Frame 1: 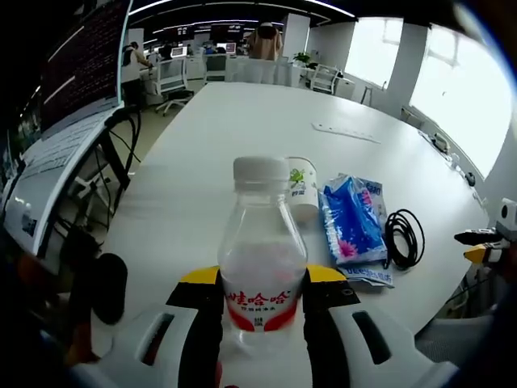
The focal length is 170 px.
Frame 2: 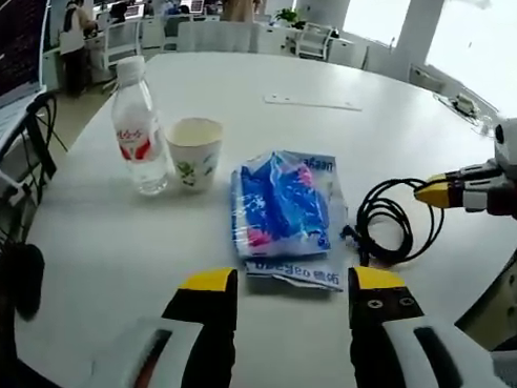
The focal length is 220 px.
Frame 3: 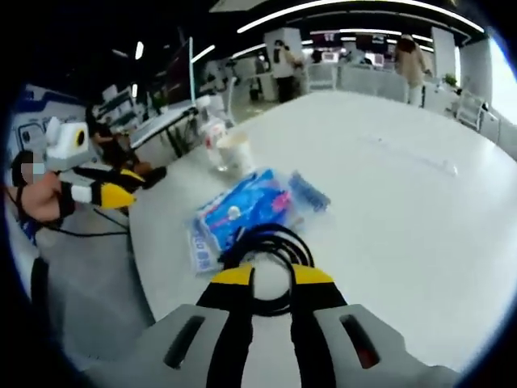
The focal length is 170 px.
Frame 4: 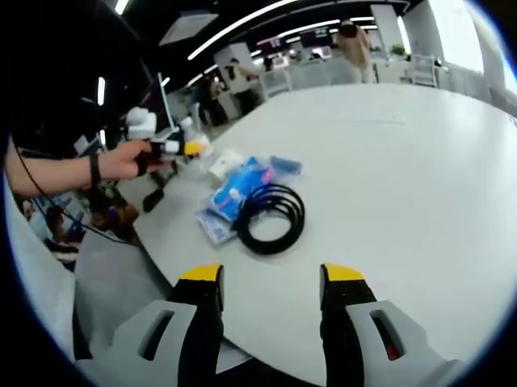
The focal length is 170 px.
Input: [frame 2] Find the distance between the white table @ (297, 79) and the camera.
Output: I'd say 68.7 centimeters.
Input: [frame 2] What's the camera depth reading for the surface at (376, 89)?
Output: It's roughly 77.5 centimeters from the lens.
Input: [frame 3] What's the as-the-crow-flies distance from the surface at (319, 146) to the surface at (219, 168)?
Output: Around 24.7 centimeters, point to point.
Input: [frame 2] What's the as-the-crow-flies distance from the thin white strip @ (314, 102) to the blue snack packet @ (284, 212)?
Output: Around 43.7 centimeters, point to point.
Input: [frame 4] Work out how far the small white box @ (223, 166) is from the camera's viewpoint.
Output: Close to 38.2 centimeters.
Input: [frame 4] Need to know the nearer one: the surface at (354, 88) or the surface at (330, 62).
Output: That would be the surface at (354, 88).
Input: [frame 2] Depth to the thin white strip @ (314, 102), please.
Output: I'd say 55.2 centimeters.
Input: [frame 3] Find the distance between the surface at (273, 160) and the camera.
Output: Approximately 38.5 centimeters.
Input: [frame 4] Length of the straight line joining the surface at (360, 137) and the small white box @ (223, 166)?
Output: I get 33.5 centimeters.
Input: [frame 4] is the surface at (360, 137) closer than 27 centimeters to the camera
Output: no
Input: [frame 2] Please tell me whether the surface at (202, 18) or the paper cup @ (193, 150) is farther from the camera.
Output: The surface at (202, 18).
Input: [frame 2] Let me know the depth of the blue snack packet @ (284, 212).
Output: Its depth is about 22.9 centimeters.
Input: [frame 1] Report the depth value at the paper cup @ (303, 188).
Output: 22.2 centimeters or so.
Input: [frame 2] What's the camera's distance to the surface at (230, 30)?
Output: Approximately 89.4 centimeters.
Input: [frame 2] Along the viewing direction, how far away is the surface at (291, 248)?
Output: About 21.7 centimeters from the camera.
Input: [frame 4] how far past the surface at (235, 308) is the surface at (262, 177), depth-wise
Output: The surface at (262, 177) is 15.1 centimeters farther back.
